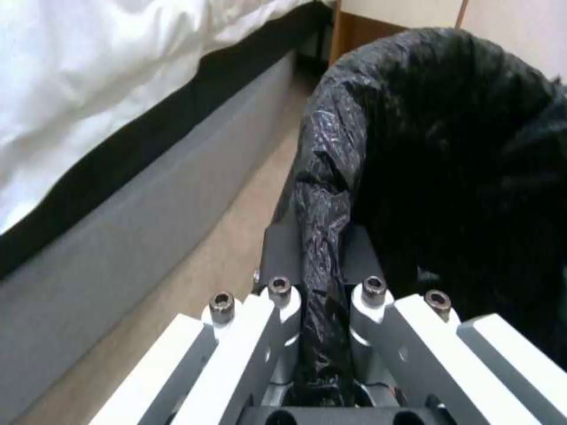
the spot at (548, 91) depth estimate:
0.17 m.
the spot at (155, 78) range from camera:
0.40 m.
est. distance the spot at (469, 54) to the spot at (548, 91):
0.06 m.
Euclidean distance the spot at (352, 168) to the spot at (155, 78):
0.37 m.
